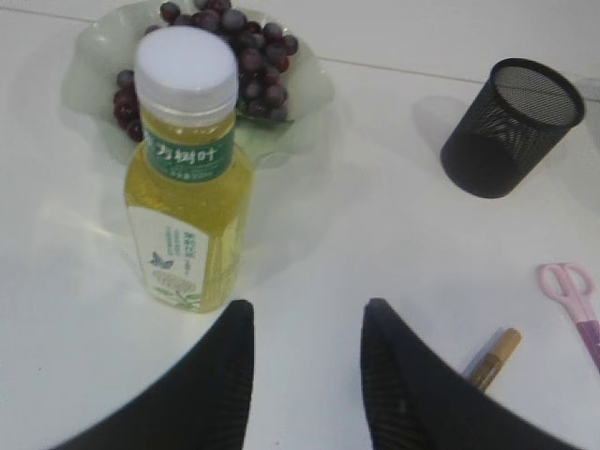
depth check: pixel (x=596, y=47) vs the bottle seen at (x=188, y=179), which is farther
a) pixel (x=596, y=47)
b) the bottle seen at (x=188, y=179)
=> a
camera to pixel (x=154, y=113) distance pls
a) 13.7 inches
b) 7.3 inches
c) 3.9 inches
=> b
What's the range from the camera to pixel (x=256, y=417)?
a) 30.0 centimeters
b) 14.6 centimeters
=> a
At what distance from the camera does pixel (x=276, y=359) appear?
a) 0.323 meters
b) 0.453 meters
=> a
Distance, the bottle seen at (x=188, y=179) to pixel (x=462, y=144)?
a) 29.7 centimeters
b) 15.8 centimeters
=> a
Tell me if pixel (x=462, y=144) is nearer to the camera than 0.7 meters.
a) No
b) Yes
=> b
